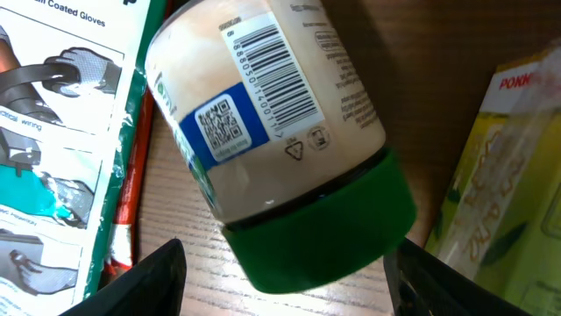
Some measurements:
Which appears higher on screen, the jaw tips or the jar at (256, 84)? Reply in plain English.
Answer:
In the frame, the jar at (256, 84) appears higher than the jaw tips.
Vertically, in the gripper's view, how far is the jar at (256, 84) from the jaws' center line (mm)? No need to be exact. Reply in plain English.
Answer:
Go 58 mm up.
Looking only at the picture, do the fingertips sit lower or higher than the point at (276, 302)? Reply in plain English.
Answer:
The fingertips are higher in the picture.
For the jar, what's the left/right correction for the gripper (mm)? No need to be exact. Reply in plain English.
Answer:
Roughly 5 mm left.
